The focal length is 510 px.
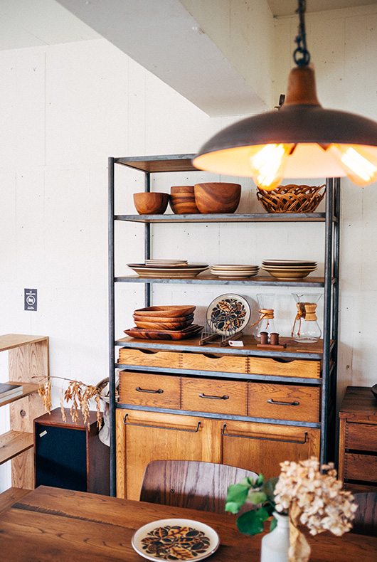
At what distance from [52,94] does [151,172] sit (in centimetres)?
84

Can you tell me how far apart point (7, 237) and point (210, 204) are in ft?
5.11

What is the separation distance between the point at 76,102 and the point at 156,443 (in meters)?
2.08

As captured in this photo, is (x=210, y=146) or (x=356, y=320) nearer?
(x=210, y=146)

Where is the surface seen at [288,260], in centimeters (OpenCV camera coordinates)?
(53, -11, 271)

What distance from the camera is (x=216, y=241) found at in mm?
2947

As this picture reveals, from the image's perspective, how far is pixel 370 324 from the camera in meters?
2.71

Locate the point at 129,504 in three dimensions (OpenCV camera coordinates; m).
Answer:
(-0.19, 0.70, 1.62)

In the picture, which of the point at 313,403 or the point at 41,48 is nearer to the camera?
the point at 313,403

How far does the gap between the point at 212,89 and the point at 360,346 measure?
1515 mm

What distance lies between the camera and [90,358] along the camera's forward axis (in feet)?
10.5

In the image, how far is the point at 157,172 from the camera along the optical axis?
3.03 metres

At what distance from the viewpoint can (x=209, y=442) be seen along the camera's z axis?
8.11 ft

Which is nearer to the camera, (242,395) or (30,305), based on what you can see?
(242,395)

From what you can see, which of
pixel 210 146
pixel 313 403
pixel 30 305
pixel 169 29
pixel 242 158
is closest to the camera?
pixel 210 146

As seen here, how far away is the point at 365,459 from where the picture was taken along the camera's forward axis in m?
2.25

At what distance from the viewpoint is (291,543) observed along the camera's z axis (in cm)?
107

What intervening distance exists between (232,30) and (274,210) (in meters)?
0.82

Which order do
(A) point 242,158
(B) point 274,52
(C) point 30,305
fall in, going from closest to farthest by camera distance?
(A) point 242,158
(B) point 274,52
(C) point 30,305

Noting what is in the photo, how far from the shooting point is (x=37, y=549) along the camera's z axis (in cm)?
136

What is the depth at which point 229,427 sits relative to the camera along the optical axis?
2.44 metres

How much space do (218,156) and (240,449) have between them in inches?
65.8

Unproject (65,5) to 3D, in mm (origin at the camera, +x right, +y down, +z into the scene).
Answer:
(-374, -836, 1556)
